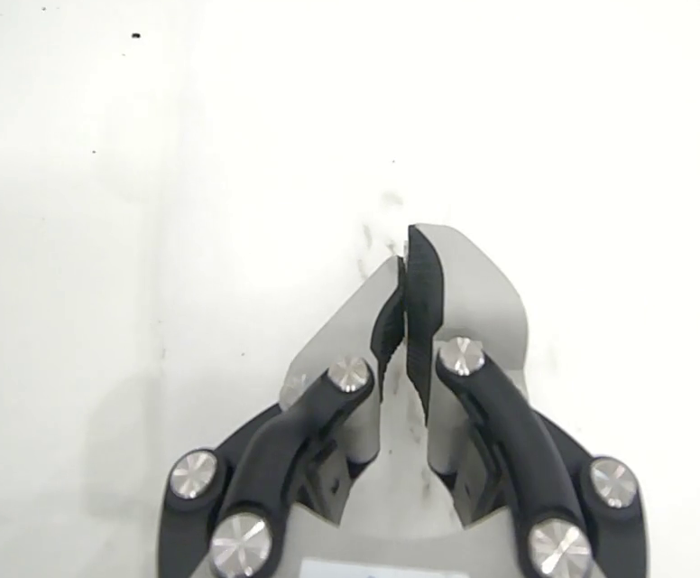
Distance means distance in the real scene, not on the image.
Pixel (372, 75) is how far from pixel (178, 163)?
about 0.085 metres
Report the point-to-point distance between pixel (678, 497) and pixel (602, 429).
about 0.037 metres
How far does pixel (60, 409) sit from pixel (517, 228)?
about 0.168 metres
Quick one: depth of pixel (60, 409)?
about 0.140 metres
